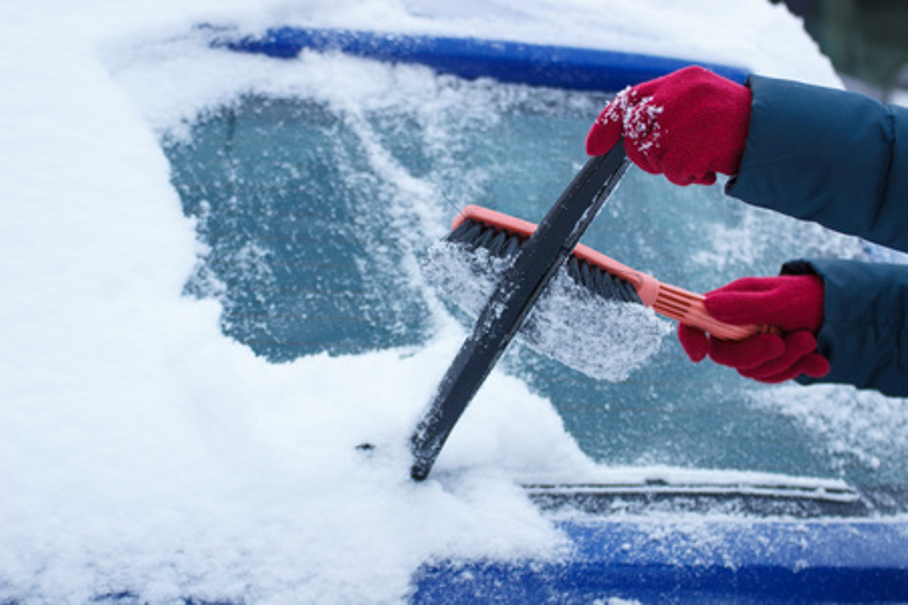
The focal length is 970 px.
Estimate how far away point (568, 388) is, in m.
0.928
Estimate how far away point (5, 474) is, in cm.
74.8
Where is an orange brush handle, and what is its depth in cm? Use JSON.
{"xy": [638, 279], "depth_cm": 82.8}
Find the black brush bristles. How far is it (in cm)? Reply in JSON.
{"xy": [574, 263], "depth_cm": 80.0}
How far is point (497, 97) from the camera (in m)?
1.194
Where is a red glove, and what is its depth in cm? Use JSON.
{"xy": [678, 126], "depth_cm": 66.5}
